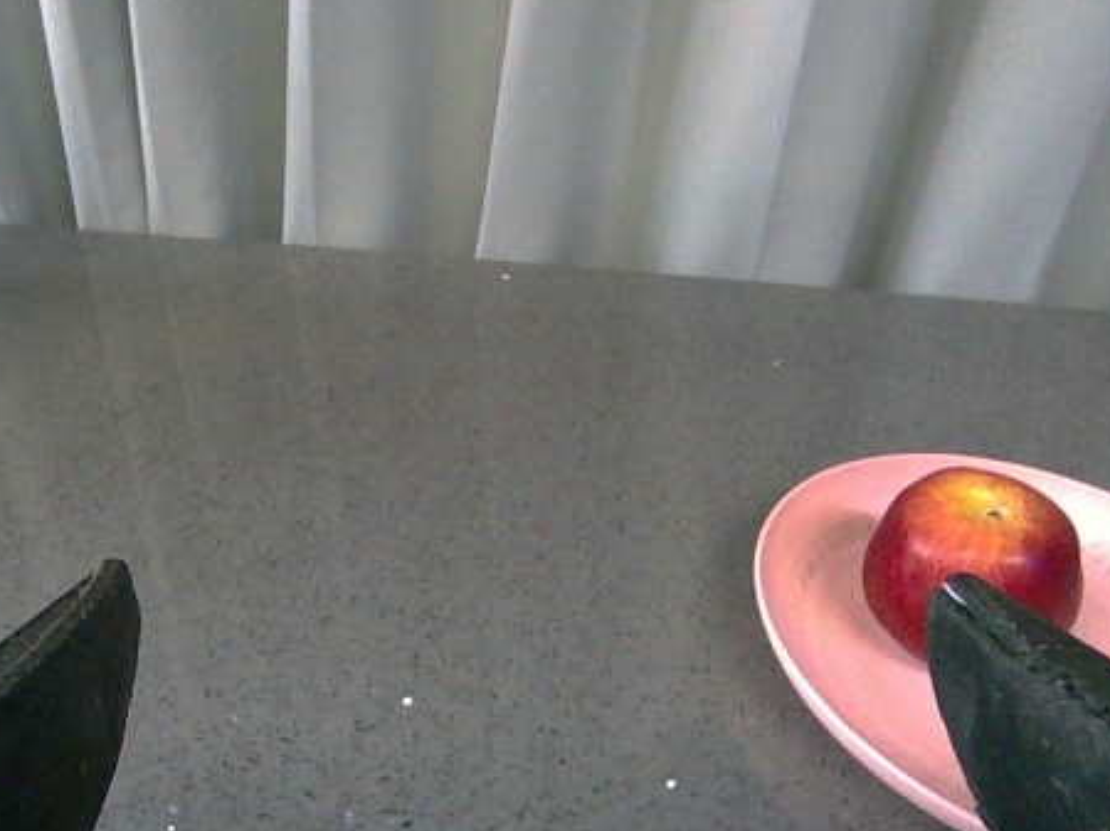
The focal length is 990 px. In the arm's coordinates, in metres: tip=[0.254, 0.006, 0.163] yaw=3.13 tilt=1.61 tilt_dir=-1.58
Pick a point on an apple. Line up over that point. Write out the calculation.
Apple: pixel (963, 519)
Spot straight below the gripper: below the image
Offset right in the image: about 0.199 m
Offset up in the image: about 0.230 m
Image right, in the arm's axes = (cos(yaw), sin(yaw)) = (cos(3.13), sin(3.13)) = (-1.000, 0.012)
Image up, in the arm's axes = (-sin(yaw), cos(yaw)) = (-0.012, -1.000)
Move = offset right * image right + offset up * image up = 0.199 * (-1.000, 0.012) + 0.230 * (-0.012, -1.000) = (-0.202, -0.228) m
Goal = tip + move = (0.254, 0.006) + (-0.202, -0.228) = (0.052, -0.222) m
Distance to move = sqrt((-0.202)^2 + (-0.228)^2) = 0.305 m
Lined up to begin with (within 0.02 m)? 0.305 >= 0.02, so no
